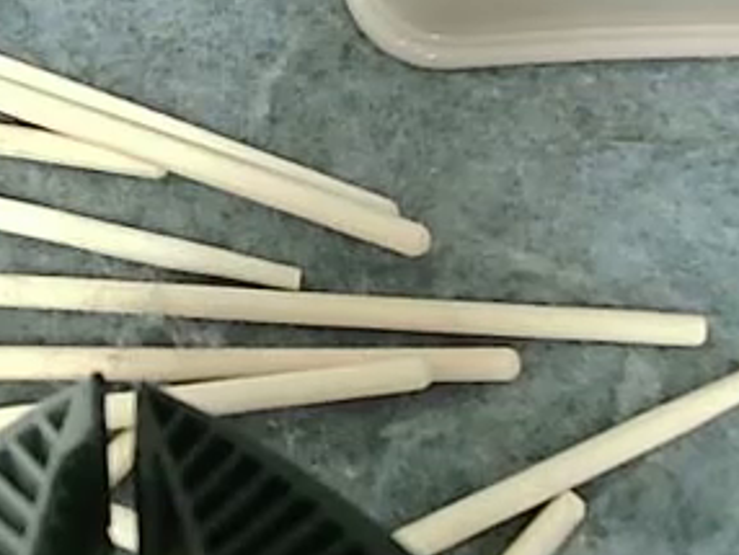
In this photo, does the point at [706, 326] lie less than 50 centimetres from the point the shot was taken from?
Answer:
Yes
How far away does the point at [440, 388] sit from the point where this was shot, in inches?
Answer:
7.9 inches
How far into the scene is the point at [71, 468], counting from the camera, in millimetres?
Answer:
112 millimetres
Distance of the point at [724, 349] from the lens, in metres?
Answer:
0.211 metres
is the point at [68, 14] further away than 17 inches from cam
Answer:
No
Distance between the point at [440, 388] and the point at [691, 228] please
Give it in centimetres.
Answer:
5.5 centimetres
